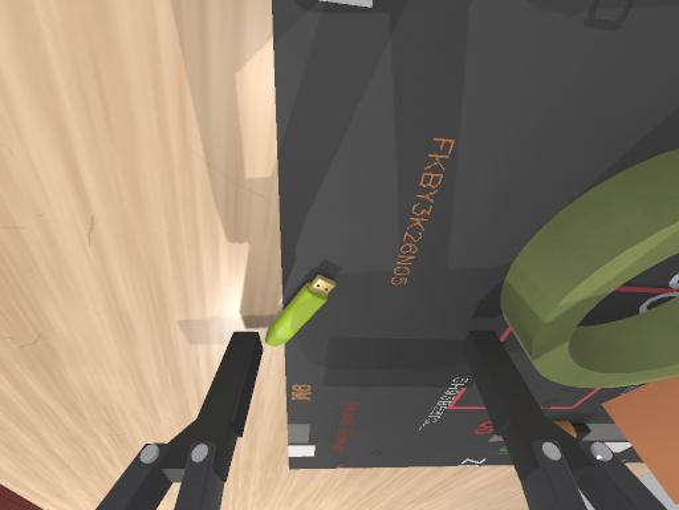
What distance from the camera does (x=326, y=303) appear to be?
4.71 inches

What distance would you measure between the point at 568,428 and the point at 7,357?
0.34 metres

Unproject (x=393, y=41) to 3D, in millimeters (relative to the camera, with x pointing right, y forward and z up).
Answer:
(12, 65, 49)

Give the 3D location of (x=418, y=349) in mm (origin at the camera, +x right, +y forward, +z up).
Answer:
(40, 145, -49)

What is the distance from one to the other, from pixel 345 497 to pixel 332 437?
19.8 cm

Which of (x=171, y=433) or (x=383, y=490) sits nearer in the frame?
(x=171, y=433)

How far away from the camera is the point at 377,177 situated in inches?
3.36

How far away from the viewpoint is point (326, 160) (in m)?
0.08

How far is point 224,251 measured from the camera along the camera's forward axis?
10.2cm

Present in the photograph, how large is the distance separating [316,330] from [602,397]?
0.21 meters

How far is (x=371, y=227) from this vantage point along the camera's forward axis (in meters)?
0.10

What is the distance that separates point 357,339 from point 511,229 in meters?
0.08

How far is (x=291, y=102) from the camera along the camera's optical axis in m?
0.07

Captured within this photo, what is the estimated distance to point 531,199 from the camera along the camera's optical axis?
0.09 meters

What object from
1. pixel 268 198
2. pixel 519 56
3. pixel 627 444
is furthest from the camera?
pixel 627 444

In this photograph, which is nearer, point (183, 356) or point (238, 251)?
point (238, 251)

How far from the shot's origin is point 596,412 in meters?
0.20

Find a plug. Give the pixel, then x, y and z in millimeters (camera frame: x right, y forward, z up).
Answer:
(299, 311), at (-16, 112, -22)
